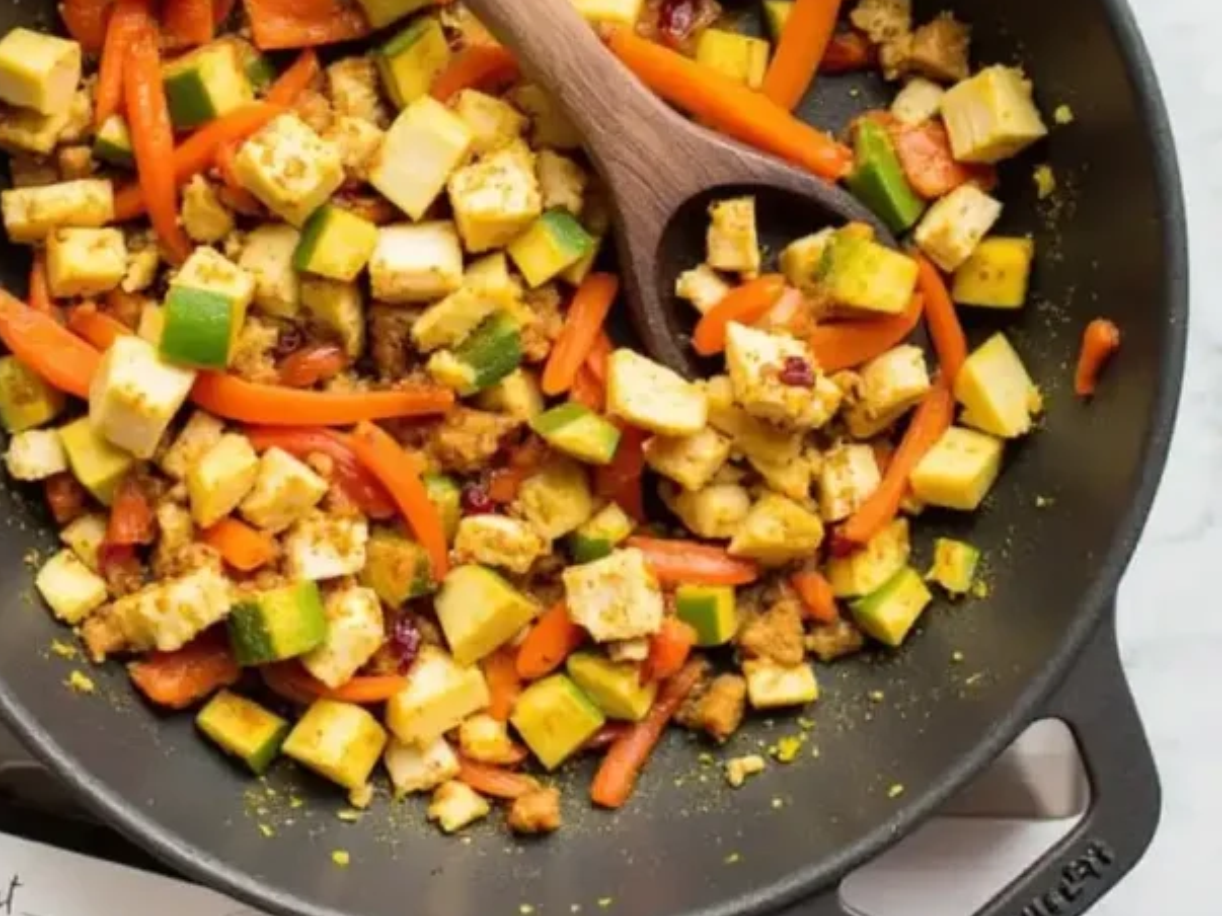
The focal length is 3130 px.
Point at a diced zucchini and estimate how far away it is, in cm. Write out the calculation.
Position in the image: (205, 311)
Opposite edges: (189, 365), (219, 252)
Size in the image = √((219 - 189)² + (365 - 252)²) = 117 px
Physical size ≈ 2.7 cm
Depth = focal length × physical size / size in the image = 3130 × 2.7 / 117 = 72.2 cm
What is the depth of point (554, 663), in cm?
75.7
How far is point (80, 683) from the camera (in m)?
0.745
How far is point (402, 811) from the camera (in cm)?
75.8
